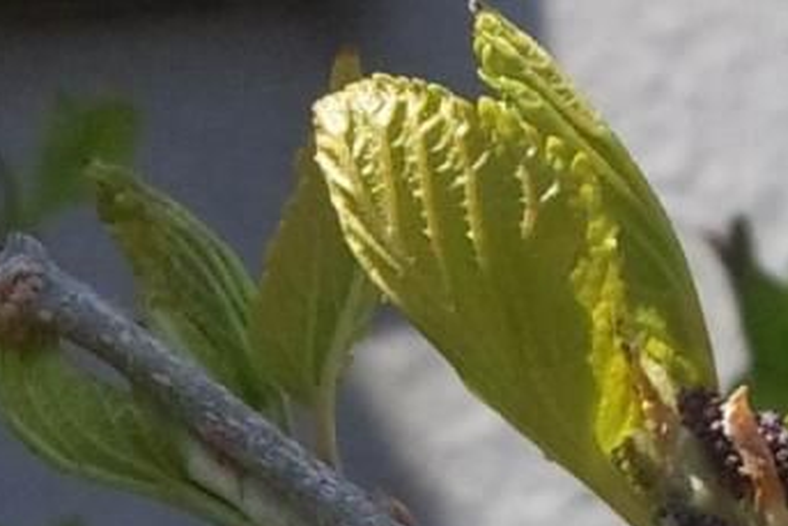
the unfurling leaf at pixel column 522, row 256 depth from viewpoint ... 19.1 cm.
